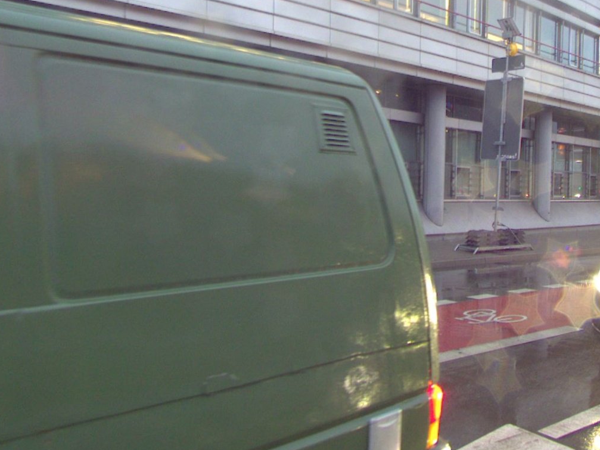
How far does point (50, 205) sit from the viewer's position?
1340mm

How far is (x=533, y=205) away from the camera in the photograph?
66.5 ft

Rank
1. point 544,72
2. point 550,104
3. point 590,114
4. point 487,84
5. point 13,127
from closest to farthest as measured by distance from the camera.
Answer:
point 13,127 → point 487,84 → point 544,72 → point 550,104 → point 590,114

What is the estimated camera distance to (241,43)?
5.45 ft

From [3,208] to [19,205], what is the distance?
0.14 metres

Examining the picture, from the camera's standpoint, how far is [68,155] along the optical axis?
49.2 inches

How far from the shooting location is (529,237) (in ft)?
57.0

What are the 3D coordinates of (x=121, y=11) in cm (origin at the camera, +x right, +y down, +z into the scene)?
(-43, -50, 149)

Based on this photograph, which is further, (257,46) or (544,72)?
(544,72)

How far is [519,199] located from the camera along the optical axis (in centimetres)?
1992

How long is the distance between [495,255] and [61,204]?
518 inches

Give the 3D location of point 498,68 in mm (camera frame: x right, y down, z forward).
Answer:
(5065, -3843, 14417)

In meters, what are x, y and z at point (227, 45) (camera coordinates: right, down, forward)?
(-0.19, -0.46, 1.59)

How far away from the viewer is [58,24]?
131 centimetres

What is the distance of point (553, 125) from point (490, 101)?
6.63m

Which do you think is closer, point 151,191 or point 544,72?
point 151,191

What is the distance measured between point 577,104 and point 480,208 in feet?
19.3

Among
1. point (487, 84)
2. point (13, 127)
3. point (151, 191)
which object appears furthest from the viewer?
point (487, 84)

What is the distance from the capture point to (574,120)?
22.5m

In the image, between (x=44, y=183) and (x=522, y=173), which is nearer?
(x=44, y=183)

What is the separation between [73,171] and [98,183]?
0.11m

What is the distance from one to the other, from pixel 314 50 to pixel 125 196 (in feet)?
2.62

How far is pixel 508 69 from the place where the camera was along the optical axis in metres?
17.3
